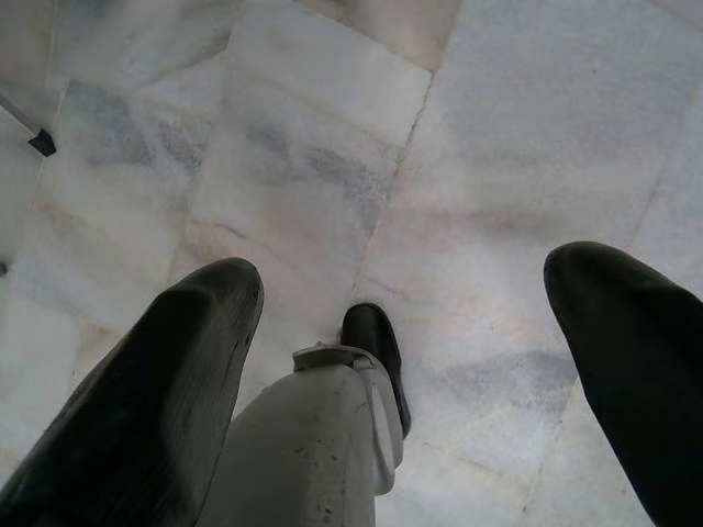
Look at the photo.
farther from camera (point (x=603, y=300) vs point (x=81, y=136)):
point (x=81, y=136)
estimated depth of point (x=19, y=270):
28.3 inches
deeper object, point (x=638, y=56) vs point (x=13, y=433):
point (x=13, y=433)
